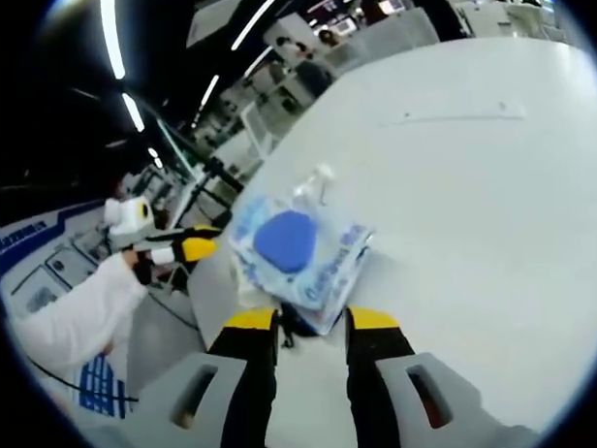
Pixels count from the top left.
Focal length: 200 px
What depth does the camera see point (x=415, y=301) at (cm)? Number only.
16.1

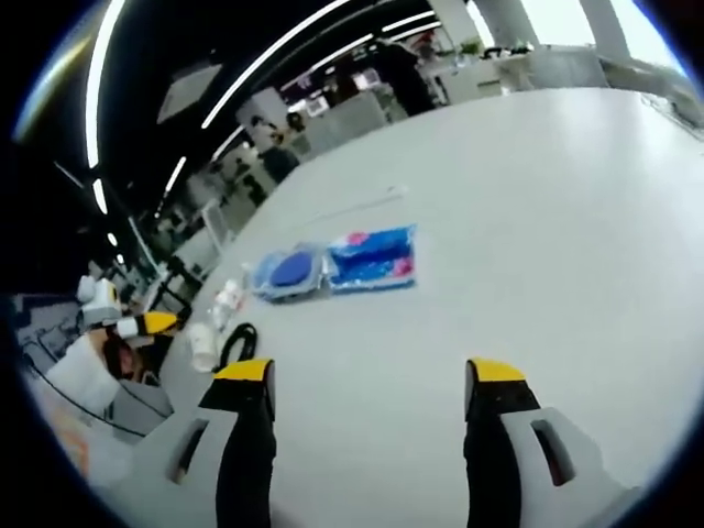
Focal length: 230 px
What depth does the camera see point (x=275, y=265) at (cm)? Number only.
45.6

